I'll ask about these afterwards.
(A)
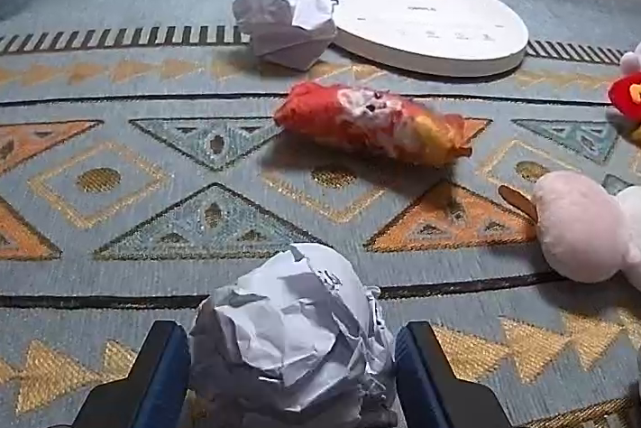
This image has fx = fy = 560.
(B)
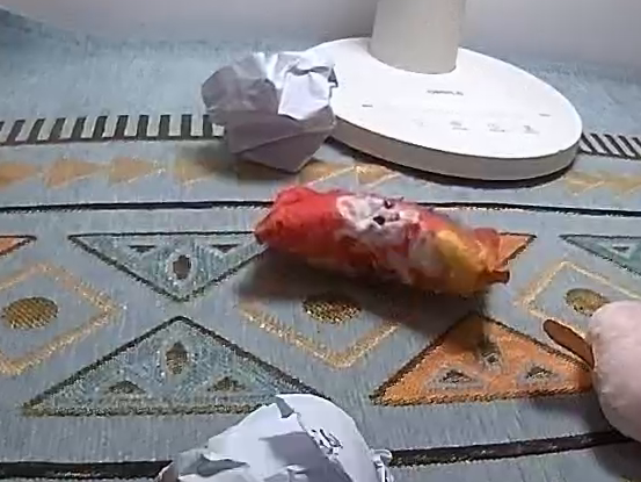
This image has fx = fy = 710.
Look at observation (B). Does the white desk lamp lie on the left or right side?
right
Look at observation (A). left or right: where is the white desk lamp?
right
